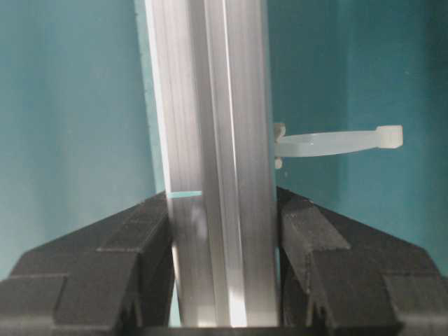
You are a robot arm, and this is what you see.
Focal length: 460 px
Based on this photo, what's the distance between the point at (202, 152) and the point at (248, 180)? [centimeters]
roughly 1.3 centimeters
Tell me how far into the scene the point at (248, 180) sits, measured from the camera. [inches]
Maybe 4.5 inches.
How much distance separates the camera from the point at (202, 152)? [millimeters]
112 millimeters, roughly.
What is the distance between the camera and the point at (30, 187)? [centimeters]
Depth: 26.3 centimeters.
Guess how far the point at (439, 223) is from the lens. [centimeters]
About 27.5 centimeters from the camera.
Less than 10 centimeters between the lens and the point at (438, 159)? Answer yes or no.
No
